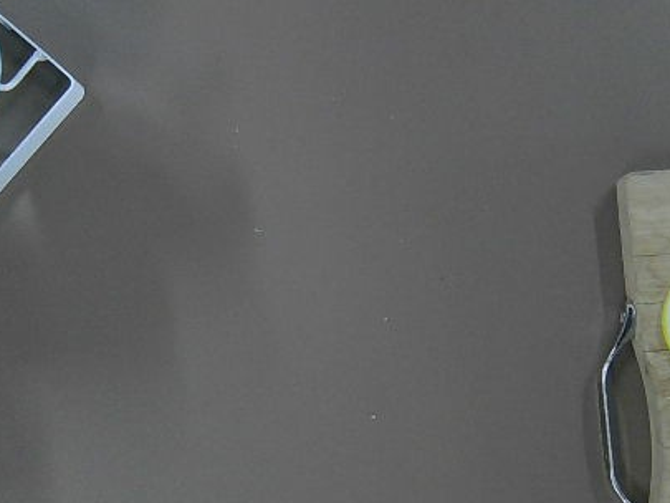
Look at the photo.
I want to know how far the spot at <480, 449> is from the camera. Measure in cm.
Approximately 36.4cm.

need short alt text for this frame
Mostly bare grey surface with objects at the edges

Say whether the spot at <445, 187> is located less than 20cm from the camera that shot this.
no

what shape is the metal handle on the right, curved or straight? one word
Curved

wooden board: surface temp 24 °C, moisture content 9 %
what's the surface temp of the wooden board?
The wooden board's surface temp is 24 °C.

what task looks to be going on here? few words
No clear task visible

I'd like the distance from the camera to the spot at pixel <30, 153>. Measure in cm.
Around 39.8cm.

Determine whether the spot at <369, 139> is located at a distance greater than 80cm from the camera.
no

